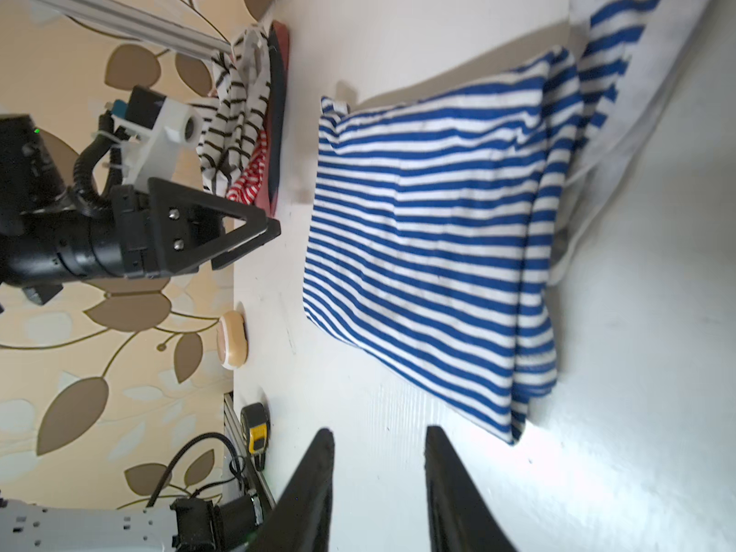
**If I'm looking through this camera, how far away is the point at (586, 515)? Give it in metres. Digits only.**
0.138

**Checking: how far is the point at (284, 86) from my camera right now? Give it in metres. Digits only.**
0.386

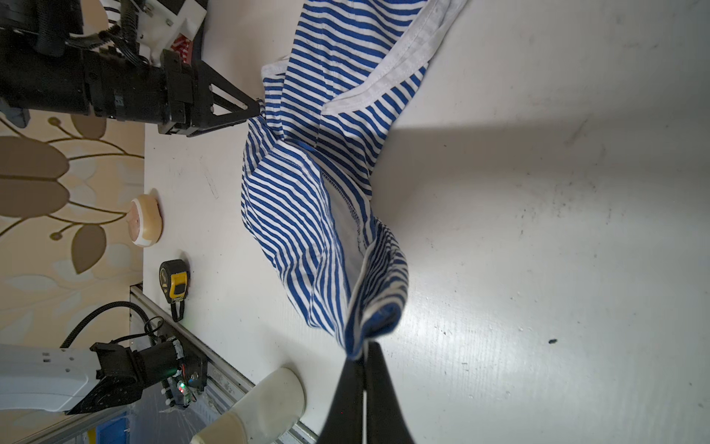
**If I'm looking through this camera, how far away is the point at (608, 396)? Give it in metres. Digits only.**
0.167

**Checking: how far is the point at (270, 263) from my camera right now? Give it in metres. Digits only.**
0.347

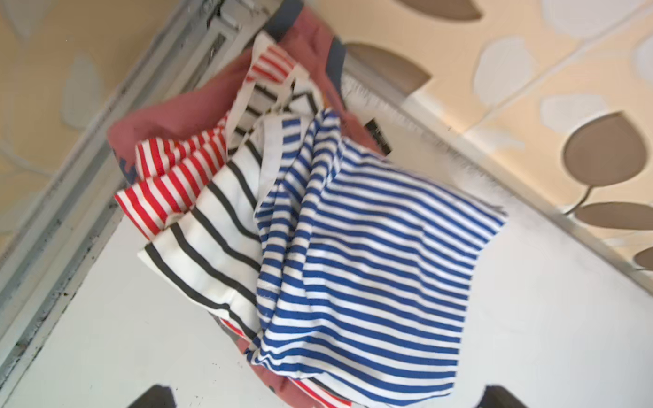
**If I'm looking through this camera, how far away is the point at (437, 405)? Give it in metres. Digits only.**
0.310

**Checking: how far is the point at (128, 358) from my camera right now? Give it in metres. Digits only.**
0.239

